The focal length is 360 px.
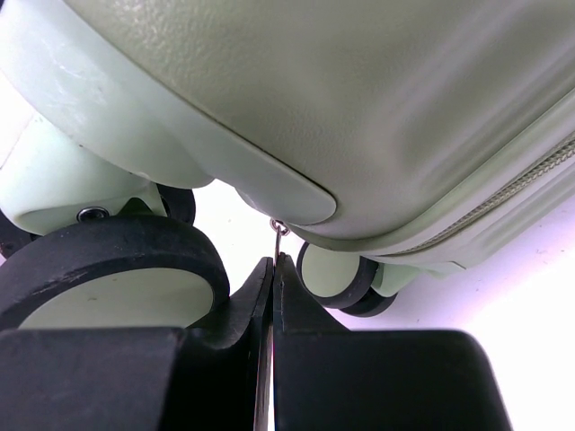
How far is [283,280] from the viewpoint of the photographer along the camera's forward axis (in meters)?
0.111

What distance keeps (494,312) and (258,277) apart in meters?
0.163

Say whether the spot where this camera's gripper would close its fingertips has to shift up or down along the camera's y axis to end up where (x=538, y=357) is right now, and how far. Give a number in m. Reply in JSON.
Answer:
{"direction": "down", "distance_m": 0.056}

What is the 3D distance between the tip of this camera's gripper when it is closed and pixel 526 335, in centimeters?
15.1

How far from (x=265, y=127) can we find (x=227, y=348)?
52mm

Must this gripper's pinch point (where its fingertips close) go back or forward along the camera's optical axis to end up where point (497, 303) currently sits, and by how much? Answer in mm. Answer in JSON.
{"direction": "forward", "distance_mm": 57}

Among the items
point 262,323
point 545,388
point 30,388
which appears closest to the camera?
point 30,388

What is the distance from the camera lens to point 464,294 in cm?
21.7

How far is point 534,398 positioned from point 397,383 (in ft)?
0.700

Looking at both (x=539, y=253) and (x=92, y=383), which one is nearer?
(x=92, y=383)

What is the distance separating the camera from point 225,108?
0.249 ft

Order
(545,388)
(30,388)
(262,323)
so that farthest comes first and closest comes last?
(545,388) > (262,323) > (30,388)

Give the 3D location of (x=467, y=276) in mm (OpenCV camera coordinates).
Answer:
(111, 36, 219)

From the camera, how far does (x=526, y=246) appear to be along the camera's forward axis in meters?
0.204

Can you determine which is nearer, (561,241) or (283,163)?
(283,163)

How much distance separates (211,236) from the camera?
1.214 feet

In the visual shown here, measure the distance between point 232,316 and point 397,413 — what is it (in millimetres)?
60

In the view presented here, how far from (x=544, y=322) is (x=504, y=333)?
0.020m

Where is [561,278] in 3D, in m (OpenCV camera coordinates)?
(0.148, 0.033, 0.191)

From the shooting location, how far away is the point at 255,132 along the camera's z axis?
8.0 centimetres

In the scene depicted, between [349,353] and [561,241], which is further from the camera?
[561,241]

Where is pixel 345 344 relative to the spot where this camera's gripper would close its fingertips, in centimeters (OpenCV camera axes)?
(1.0, -0.8, -11.7)

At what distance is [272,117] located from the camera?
0.256 ft

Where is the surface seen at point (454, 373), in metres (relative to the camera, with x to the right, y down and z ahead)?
(0.014, 0.013, 0.031)

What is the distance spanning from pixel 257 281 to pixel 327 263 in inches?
4.86

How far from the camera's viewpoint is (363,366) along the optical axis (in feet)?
0.102

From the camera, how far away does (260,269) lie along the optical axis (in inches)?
4.90
